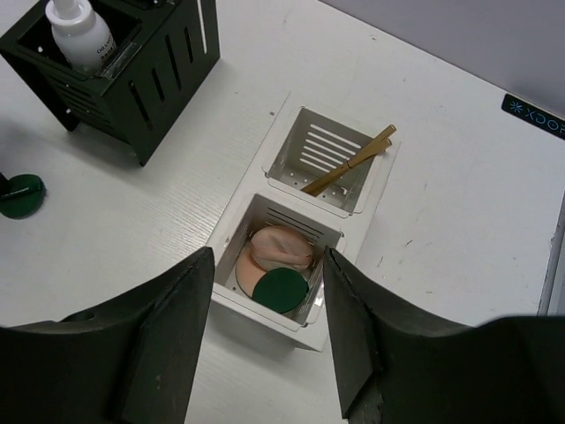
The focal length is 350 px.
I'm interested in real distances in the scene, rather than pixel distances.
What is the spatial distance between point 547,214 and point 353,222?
333mm

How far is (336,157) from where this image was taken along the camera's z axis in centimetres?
34.4

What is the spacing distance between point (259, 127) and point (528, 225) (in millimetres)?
362

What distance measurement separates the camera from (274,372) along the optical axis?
346 millimetres

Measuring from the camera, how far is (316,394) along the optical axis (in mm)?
343

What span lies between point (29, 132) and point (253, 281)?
324mm

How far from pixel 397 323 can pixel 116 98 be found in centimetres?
31.7

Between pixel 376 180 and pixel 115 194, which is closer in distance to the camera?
pixel 376 180

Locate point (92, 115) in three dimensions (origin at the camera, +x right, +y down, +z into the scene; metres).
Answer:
(-0.202, -0.108, 0.364)

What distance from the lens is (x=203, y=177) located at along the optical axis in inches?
16.09

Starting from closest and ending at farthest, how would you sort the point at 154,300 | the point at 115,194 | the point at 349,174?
the point at 154,300
the point at 349,174
the point at 115,194

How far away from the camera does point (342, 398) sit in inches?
4.14

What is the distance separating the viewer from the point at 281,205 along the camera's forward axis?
26.7cm

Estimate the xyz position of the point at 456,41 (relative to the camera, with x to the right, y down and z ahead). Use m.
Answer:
(0.243, -0.246, 0.477)

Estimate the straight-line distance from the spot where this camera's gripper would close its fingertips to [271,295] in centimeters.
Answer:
16.7

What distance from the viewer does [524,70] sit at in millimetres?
467

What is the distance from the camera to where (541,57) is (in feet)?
1.458

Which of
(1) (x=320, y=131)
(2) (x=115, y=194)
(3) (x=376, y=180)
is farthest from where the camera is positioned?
(2) (x=115, y=194)

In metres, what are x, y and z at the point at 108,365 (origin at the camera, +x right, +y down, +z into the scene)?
(-0.031, 0.026, 0.060)

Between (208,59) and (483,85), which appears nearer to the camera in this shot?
(208,59)

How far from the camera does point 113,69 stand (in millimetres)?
293

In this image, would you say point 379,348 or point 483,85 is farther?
point 483,85

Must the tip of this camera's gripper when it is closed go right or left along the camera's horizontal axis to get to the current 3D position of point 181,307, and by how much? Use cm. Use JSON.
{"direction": "left", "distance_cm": 2.4}

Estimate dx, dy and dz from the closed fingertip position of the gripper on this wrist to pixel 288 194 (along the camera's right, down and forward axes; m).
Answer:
(0.011, -0.034, 0.120)

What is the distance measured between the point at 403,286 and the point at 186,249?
0.246m

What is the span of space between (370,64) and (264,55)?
151 millimetres

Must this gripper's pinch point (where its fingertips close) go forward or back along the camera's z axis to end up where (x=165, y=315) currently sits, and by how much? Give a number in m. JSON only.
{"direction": "back", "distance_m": 0.061}
